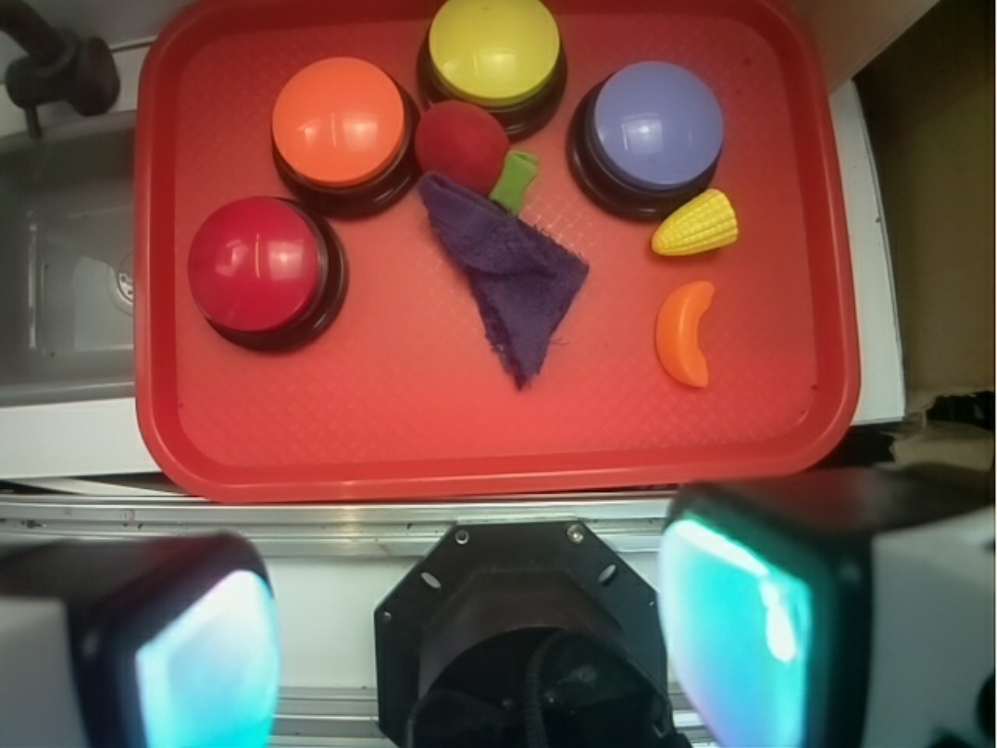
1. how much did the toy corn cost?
can't tell from a photo
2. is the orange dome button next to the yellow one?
yes, it is
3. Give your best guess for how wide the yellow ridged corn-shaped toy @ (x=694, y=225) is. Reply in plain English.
The real-world width of the yellow ridged corn-shaped toy @ (x=694, y=225) is close to 26 mm.
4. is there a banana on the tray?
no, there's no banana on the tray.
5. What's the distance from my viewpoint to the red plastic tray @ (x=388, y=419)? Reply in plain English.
From the lens, the red plastic tray @ (x=388, y=419) is about 289 mm away.
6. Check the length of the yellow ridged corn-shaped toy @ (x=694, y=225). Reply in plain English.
The estimate for the length of the yellow ridged corn-shaped toy @ (x=694, y=225) is 46 mm.
